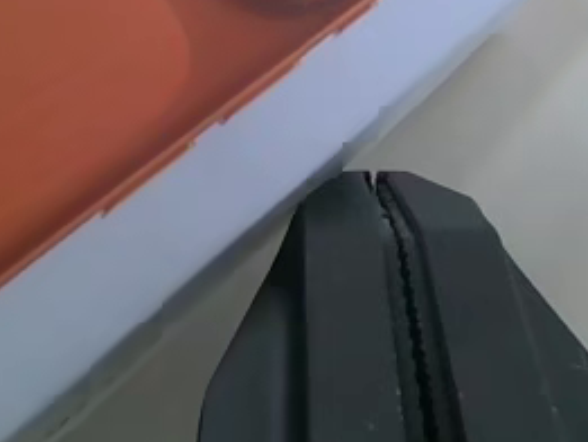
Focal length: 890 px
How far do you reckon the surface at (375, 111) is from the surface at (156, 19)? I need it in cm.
2.4
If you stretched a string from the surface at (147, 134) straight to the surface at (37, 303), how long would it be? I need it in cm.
1.8
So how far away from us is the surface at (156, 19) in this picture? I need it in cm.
8.7
